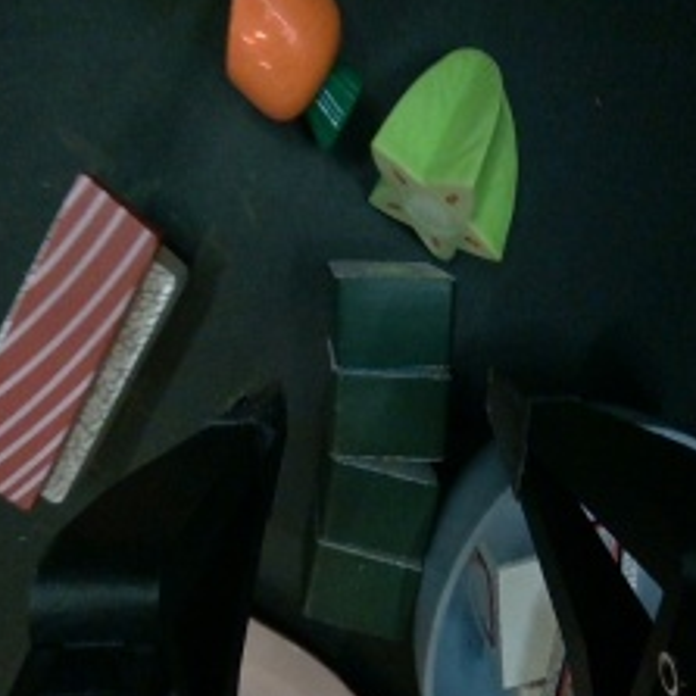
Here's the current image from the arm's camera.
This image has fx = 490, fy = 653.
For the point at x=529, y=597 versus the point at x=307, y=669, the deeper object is the point at x=307, y=669.
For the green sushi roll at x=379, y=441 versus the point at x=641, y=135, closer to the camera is the green sushi roll at x=379, y=441.
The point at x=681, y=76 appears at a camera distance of 17.8 cm.
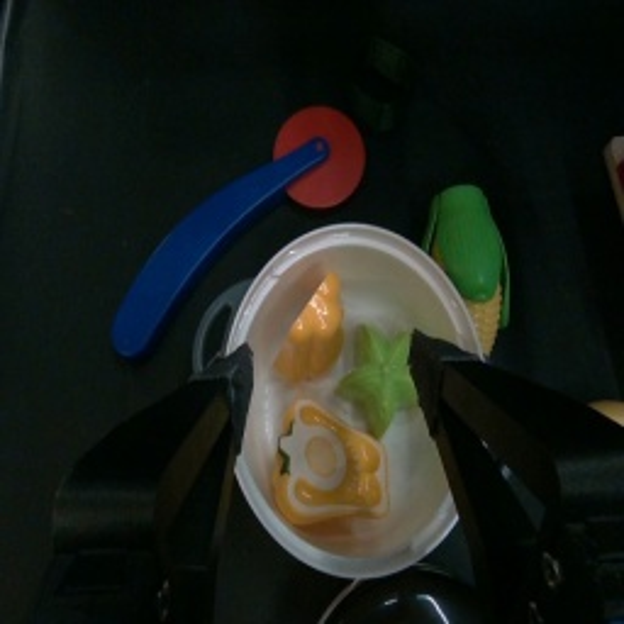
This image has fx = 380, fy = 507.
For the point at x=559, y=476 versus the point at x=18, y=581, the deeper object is the point at x=18, y=581.
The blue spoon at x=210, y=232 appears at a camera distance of 25.3 cm.
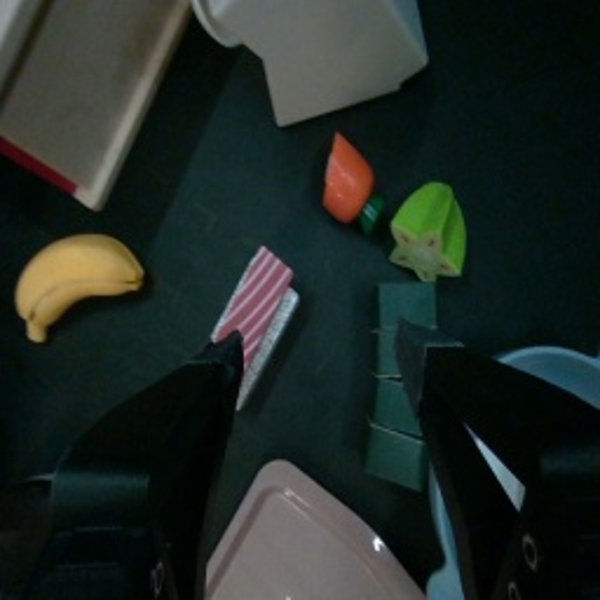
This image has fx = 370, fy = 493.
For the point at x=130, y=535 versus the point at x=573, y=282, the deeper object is the point at x=573, y=282.
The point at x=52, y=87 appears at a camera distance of 22.5 cm.
